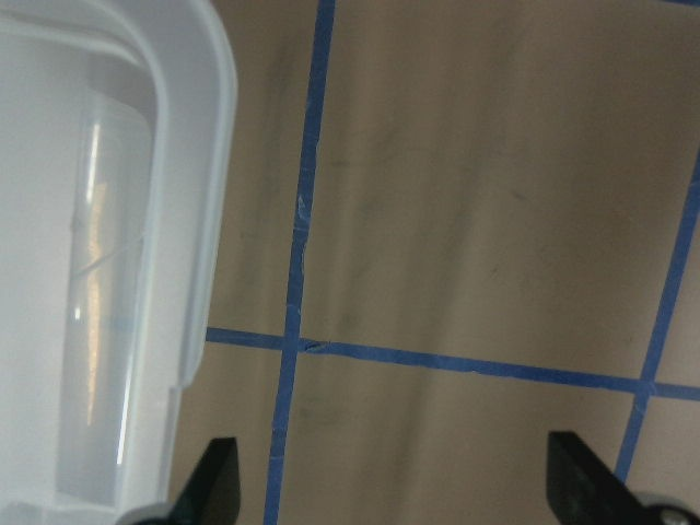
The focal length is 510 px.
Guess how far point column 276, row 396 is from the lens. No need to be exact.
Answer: It's about 13 in away.
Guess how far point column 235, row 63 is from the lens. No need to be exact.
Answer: It's about 12 in away.
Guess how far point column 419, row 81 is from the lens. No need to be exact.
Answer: It's about 12 in away.
